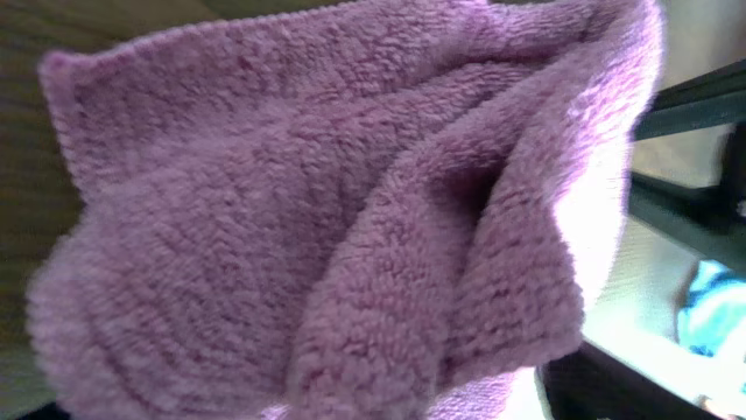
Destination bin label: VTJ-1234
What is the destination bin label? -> VTJ-1234
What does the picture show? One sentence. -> A fluffy pinkish-purple cloth is bunched up close to the camera, with dark gripper-like parts at the right and a blurry blue and white item in the background.
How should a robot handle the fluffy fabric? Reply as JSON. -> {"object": "fluffy fabric", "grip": "pinch a fold or edge", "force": "gentle", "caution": "it is soft and changes shape, so move it slowly"}
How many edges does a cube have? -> Twelve edges
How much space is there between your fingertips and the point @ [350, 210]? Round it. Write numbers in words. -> three centimetres
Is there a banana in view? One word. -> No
